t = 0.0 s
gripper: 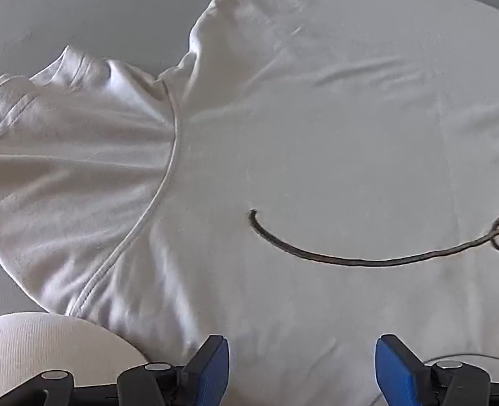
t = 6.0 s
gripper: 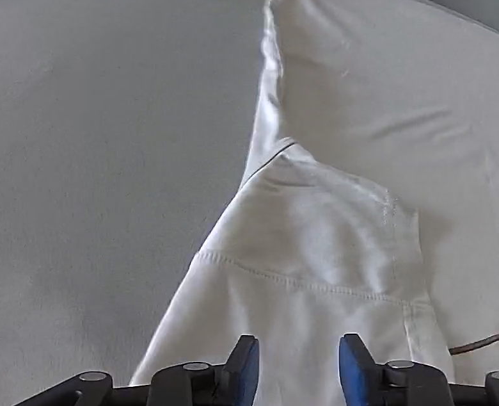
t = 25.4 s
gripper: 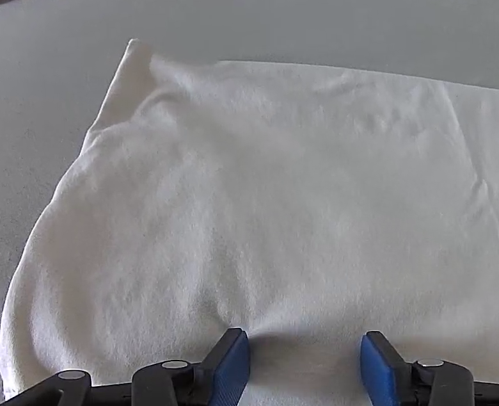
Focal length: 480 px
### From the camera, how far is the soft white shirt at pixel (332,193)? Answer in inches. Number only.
8.3

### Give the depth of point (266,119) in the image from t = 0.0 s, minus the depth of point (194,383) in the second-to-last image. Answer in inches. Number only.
8.3

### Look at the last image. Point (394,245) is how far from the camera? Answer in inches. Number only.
7.3

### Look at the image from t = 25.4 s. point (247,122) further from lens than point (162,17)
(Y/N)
N.

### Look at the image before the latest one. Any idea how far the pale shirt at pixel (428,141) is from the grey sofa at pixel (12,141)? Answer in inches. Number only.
11.9

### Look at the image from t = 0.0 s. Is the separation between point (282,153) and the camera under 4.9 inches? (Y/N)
N.

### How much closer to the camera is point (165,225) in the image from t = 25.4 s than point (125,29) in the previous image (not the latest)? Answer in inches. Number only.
7.1

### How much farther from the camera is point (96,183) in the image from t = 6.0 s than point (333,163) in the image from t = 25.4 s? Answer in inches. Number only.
1.4

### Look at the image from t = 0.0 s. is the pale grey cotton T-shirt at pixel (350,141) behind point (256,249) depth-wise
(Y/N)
Y.

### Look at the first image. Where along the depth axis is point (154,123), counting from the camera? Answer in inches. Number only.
11.0

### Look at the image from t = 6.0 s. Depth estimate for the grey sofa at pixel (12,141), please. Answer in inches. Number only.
10.9

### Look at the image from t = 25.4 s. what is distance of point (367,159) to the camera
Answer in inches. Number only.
9.1

